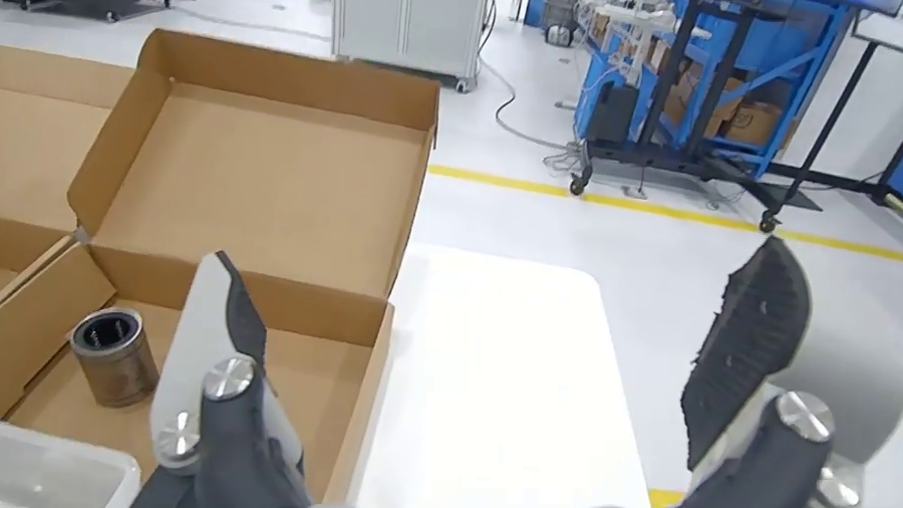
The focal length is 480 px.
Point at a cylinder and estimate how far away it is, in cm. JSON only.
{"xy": [112, 347], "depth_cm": 37.8}
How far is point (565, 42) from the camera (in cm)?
492.1
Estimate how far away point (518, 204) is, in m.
2.050
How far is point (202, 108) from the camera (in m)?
0.535
